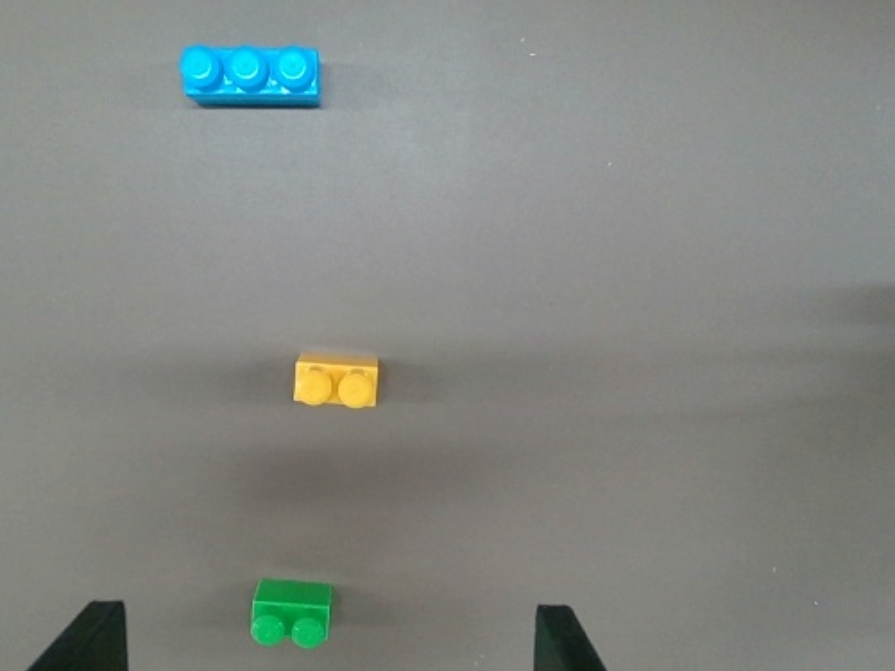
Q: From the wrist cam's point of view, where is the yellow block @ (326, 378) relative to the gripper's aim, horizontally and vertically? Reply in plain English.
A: 29 millimeters left and 16 millimeters up in the gripper's own frame.
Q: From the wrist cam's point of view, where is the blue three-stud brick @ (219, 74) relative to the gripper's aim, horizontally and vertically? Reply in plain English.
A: 100 millimeters left and 231 millimeters up in the gripper's own frame.
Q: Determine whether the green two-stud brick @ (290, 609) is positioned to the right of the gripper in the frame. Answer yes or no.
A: no
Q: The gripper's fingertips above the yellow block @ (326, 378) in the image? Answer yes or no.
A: No.
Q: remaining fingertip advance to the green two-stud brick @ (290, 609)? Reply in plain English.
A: Approx. 386 millimeters.
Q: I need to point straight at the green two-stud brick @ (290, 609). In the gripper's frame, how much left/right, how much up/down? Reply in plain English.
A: The sideways and vertical offset from the gripper's axis to the green two-stud brick @ (290, 609) is 61 millimeters left and 177 millimeters down.
